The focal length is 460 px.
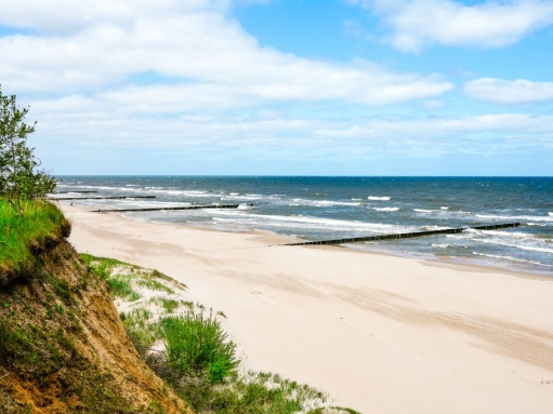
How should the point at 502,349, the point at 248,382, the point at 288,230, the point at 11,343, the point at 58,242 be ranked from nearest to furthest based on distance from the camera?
the point at 11,343 < the point at 58,242 < the point at 248,382 < the point at 502,349 < the point at 288,230

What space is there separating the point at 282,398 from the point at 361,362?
11.5 feet

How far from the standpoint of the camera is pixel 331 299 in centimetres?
1981

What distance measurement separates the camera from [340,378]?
10.5 meters

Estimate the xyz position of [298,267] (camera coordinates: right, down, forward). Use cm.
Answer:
(129, 361, 2729)

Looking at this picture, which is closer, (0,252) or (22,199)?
(0,252)

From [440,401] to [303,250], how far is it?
23650 millimetres

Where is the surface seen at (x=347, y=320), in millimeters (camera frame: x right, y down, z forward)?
(2531, 4023, 16198)

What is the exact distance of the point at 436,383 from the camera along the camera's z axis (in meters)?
10.9

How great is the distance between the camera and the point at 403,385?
10.5 m

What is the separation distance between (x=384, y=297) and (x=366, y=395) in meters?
11.7

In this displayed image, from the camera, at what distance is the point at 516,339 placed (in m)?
15.9

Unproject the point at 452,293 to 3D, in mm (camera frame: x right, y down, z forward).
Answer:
(8600, 4226, 22148)

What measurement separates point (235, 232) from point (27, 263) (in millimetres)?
36339

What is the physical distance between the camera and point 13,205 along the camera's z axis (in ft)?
26.1

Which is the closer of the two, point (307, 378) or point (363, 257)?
point (307, 378)

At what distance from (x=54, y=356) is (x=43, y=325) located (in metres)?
0.51

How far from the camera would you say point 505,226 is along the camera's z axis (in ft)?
164

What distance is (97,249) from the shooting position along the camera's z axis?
3057 cm

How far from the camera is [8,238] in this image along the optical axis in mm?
6717

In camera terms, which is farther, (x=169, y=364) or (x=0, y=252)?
(x=169, y=364)

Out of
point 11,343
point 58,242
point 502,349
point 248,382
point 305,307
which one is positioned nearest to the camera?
point 11,343

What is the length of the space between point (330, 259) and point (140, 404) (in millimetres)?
24093
